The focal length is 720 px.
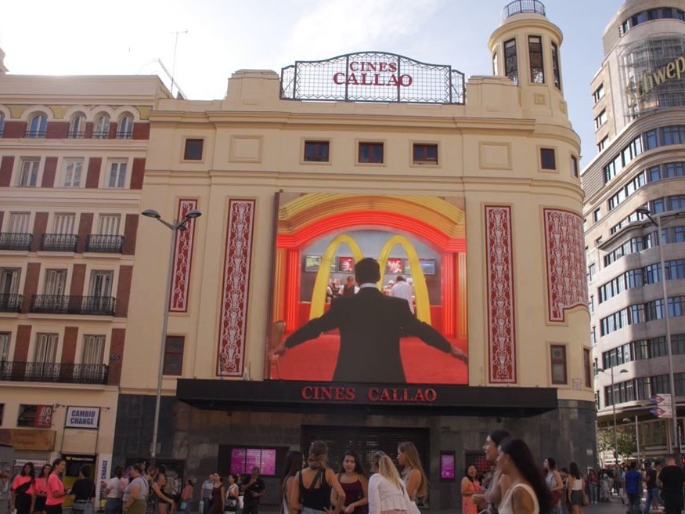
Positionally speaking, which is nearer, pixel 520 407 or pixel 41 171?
pixel 520 407

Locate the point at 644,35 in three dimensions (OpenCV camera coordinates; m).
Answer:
(28.35, -20.75, 67.49)

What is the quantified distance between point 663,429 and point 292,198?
133ft

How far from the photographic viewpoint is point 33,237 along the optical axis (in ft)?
119

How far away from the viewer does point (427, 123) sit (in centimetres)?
3639

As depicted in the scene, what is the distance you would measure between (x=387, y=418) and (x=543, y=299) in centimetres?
928

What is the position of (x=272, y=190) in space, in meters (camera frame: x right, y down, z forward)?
(-3.47, -3.26, 35.64)

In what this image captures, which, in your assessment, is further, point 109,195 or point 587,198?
point 587,198

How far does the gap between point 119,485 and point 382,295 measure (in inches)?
723

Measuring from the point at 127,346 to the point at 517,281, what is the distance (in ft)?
61.2

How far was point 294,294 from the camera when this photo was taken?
3334 cm

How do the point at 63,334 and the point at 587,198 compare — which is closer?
the point at 63,334

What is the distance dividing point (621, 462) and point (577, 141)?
1472 inches

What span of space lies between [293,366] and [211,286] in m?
5.61

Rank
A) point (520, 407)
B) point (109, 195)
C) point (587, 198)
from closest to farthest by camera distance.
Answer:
point (520, 407), point (109, 195), point (587, 198)

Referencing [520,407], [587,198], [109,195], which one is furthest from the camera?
[587,198]

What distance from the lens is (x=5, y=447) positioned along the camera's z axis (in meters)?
26.2

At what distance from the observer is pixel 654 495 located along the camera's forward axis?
22.8m

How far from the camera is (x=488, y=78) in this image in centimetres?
3726

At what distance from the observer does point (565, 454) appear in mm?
32294

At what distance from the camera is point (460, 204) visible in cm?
3475

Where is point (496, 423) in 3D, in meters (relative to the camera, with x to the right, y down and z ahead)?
(6.99, 7.54, 32.70)

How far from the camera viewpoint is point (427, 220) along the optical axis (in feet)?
113
